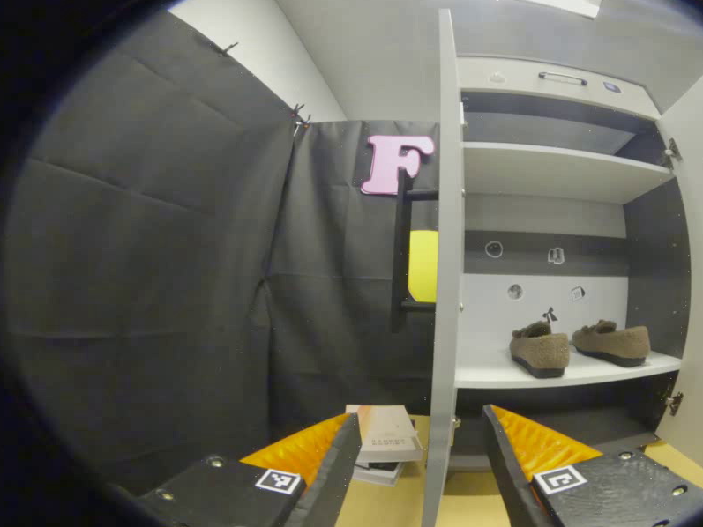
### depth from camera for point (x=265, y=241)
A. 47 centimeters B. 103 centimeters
B. 103 centimeters

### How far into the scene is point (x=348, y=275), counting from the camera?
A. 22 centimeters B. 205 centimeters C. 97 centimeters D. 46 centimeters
C. 97 centimeters

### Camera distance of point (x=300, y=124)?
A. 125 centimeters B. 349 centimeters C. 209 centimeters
A. 125 centimeters

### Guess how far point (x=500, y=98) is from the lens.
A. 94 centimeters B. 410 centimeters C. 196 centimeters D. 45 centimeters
D. 45 centimeters

